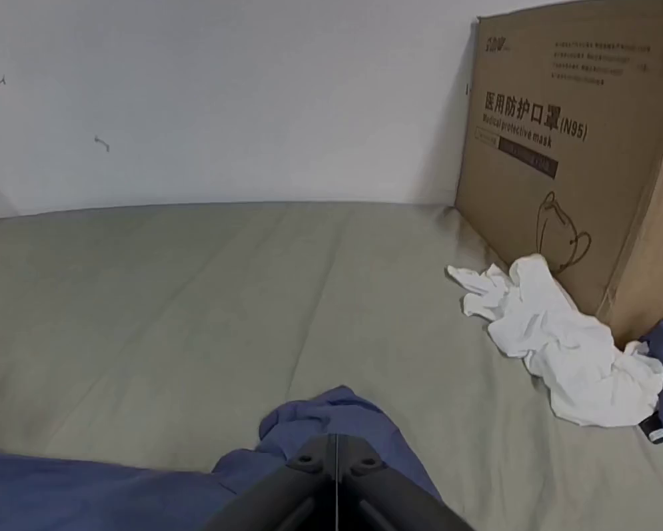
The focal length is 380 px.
Depth reading at the point at (646,446)? Tell me briefly. Around 29.8 cm.
Depth reading at the point at (238,289)? Tell me briefly. Around 56.0 cm.
Depth reading at the point at (640,111)? Tell me briefly. Around 33.9 cm.
Depth reading at the point at (124,143)? Tell me briefly. Around 84.9 cm.
Depth reading at the point at (582,34)? Tell me briefly. Around 42.2 cm.
Depth reading at the point at (596,502)? Tell me briefly. Around 25.1 cm.
